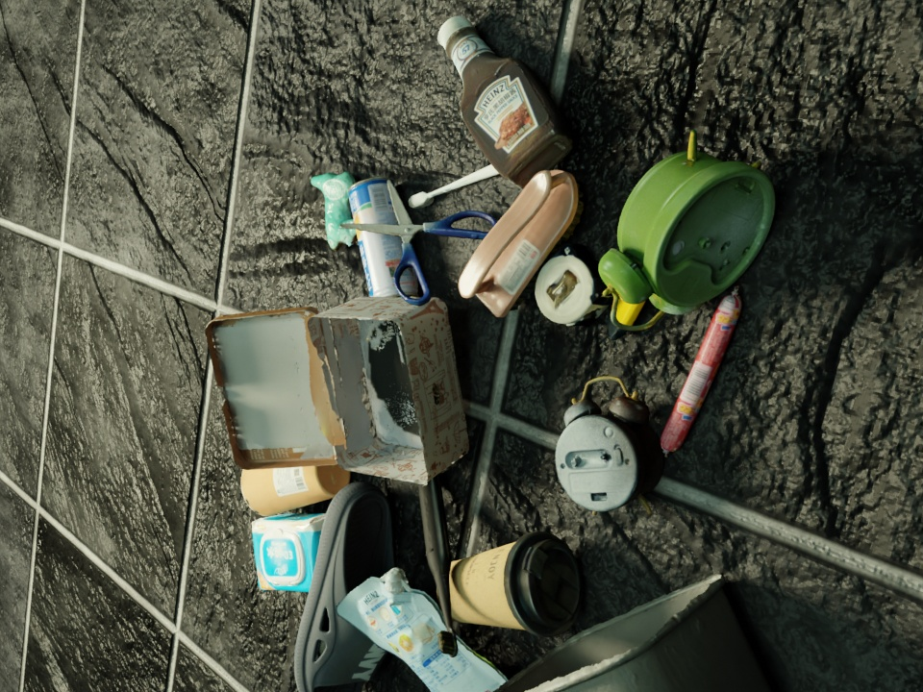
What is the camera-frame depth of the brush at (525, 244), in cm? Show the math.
Edge pixels: (571, 173), (478, 298)
True size across the line of sight ≈ 14.4 cm
Size in the image = √((571 − 478)² + (298 − 173)²) = 156 px
Focal length ≈ 880 px
Distance = focal length × true size / size in the image = 880 × 14.4 / 156 = 81.2 cm
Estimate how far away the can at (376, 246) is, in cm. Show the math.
Edge pixels: (365, 179), (398, 294)
True size across the line of sight ≈ 13.0 cm
Size in the image = √((398 − 365)² + (294 − 179)²) = 120 px
Distance = focal length × true size / size in the image = 880 × 13.0 / 120 = 95.3 cm
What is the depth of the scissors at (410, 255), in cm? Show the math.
Edge pixels: (484, 212), (406, 302)
True size across the line of sight ≈ 12.1 cm
Size in the image = √((484 − 406)² + (302 − 212)²) = 119 px
Distance = focal length × true size / size in the image = 880 × 12.1 / 119 = 89.5 cm
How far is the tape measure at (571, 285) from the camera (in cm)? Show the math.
Edge pixels: (556, 253), (579, 324)
True size across the line of sight ≈ 6.7 cm
Size in the image = √((579 − 556)² + (324 − 253)²) = 75 px
Distance = focal length × true size / size in the image = 880 × 6.7 / 75 = 78.6 cm
